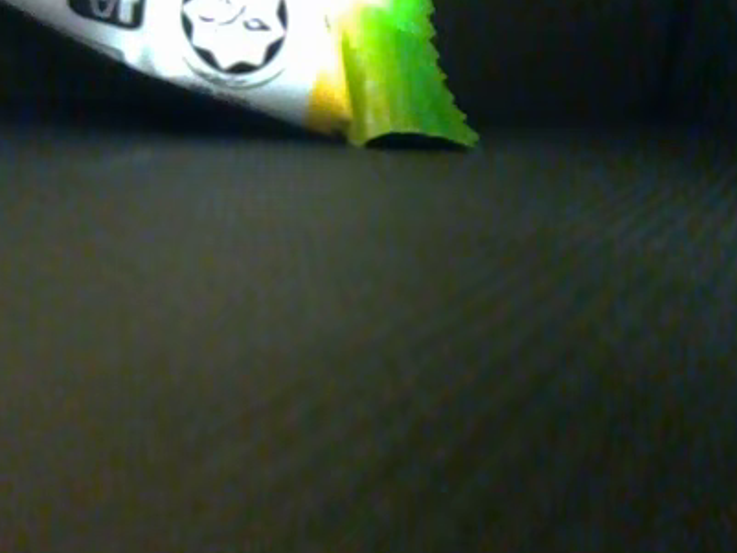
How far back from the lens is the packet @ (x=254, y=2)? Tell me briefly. Roughly 4.4 centimetres from the viewpoint.
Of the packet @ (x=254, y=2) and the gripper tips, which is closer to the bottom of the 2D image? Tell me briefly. The gripper tips are nearer the bottom of the 2D image than the packet @ (x=254, y=2).
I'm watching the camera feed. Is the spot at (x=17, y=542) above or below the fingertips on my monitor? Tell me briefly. In the shot, the spot at (x=17, y=542) is below the fingertips.
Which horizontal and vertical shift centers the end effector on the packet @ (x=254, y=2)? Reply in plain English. 0.5 centimetres to the left and 6.8 centimetres up to line up with the packet @ (x=254, y=2).
